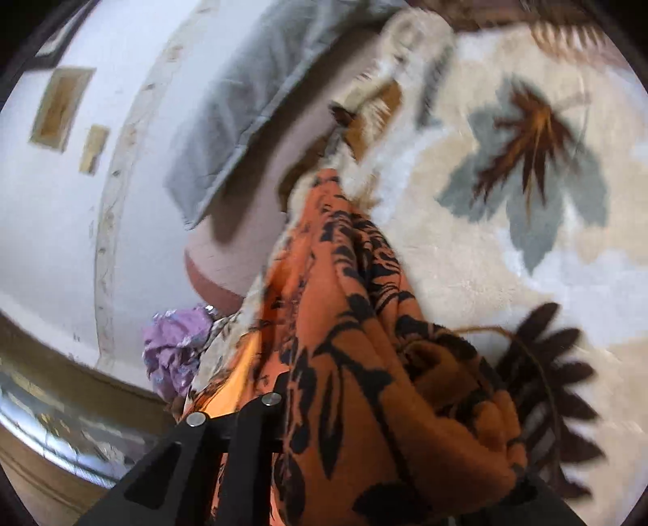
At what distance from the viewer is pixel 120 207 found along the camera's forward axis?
0.595m

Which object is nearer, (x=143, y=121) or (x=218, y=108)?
(x=218, y=108)

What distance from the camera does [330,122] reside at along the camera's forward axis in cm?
35.6

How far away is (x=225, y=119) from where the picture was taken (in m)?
0.312

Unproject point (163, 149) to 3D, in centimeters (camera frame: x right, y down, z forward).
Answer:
(-49.5, -40.3, 55.3)

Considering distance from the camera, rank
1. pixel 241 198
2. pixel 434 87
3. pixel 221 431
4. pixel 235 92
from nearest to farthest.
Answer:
1. pixel 221 431
2. pixel 434 87
3. pixel 235 92
4. pixel 241 198

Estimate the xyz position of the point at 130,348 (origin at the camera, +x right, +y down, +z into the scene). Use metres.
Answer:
(-0.949, 0.316, 0.894)

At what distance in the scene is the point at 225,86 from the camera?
27.8 centimetres

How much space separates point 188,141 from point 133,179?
18.79 inches

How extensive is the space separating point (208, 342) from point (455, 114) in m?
0.644

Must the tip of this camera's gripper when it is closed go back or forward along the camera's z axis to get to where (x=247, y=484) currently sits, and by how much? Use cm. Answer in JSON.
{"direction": "back", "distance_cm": 8.4}

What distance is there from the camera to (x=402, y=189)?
0.203m

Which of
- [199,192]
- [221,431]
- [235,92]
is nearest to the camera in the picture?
[221,431]

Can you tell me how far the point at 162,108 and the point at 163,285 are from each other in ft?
2.045

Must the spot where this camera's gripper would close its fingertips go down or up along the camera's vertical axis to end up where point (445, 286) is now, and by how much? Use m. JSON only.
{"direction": "up", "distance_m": 0.034}

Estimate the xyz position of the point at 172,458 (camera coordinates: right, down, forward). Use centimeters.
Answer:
(-4.8, 5.4, 5.2)

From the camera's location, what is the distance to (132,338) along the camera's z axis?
87.2cm

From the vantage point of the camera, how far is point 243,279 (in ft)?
1.653

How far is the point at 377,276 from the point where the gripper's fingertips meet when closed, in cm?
5.2

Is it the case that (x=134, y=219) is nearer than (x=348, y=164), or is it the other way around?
(x=348, y=164)

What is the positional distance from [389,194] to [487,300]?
0.470 feet

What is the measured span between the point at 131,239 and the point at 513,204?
0.974 m

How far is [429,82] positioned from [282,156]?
0.884ft

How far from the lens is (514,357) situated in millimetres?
83

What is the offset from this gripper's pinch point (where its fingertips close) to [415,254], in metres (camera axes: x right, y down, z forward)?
(0.060, -0.057, 0.038)

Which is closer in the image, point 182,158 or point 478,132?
point 478,132

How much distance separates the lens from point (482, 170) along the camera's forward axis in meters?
0.132
